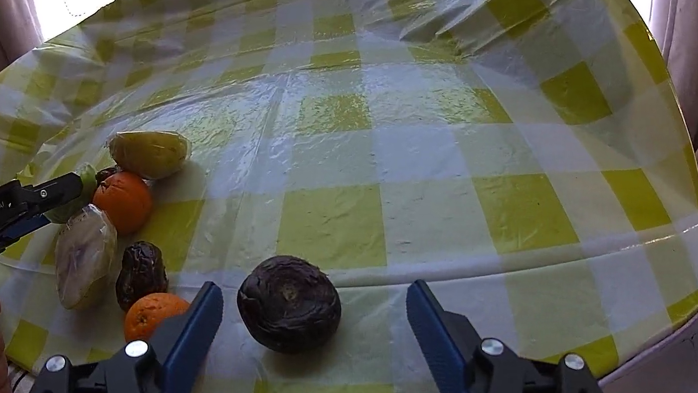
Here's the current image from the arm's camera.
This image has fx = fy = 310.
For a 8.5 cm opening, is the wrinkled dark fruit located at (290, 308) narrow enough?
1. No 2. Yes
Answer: 2
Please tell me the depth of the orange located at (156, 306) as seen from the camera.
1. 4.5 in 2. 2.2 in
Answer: 1
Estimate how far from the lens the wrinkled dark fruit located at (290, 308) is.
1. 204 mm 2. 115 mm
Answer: 2
